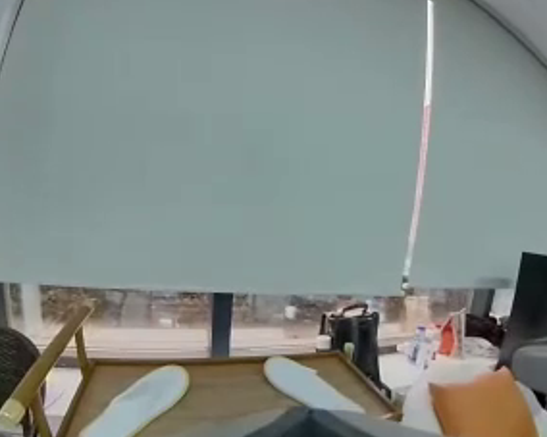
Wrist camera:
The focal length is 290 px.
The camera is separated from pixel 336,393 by 560 millimeters.
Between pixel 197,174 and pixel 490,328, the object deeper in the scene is pixel 490,328.
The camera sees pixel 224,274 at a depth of 1042 millimeters.
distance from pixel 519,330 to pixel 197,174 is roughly 1786 millimeters
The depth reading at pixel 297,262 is 1122 millimeters.
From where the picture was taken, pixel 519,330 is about 1198 millimeters away.
